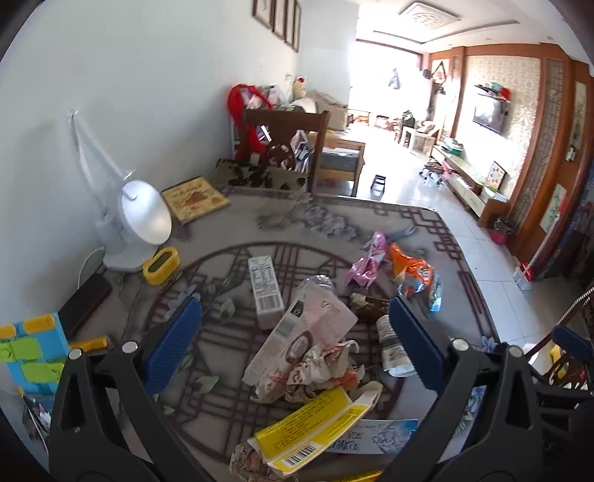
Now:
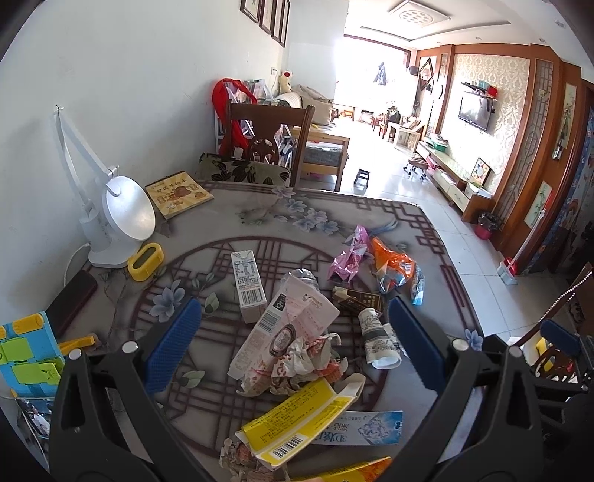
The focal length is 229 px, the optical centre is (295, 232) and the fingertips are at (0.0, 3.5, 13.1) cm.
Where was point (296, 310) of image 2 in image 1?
[314, 317]
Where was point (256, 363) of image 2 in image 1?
[272, 370]
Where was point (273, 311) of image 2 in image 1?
[290, 317]
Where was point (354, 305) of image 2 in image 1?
[372, 312]
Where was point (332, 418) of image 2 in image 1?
[347, 427]
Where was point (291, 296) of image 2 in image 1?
[309, 302]
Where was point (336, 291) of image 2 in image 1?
[354, 298]
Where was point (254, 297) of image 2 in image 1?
[271, 304]
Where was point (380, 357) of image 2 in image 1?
[397, 365]
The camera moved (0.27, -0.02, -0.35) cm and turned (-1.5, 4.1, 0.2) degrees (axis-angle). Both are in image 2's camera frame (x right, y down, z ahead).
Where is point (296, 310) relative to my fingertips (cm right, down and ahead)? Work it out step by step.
In image 1: (314, 317)
Lens distortion: small
With the camera's turn undone = (314, 317) rotated by (1.5, -4.1, -0.2) degrees = (298, 310)
Parallax in x = 298 − 296 = 2 px, too small to triangulate
Depth ≈ 26.7 cm
Right of the camera ≈ 0.1 cm
Down from the camera ≈ 9.5 cm
Offset = (right, down, depth) − fingertips = (0.1, 9.5, 26.7) − (0.0, 3.5, 13.1) = (0.1, 6.0, 13.6) cm
Between the fingers? no
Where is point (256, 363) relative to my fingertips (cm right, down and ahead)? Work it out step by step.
In image 1: (272, 370)
Lens distortion: too large to triangulate
Depth ≈ 23.3 cm
Right of the camera ≈ -4.5 cm
Down from the camera ≈ 15.3 cm
Offset = (right, down, depth) − fingertips = (-4.5, 15.3, 23.3) − (0.0, 3.5, 13.1) = (-4.5, 11.8, 10.2) cm
Between the fingers? no
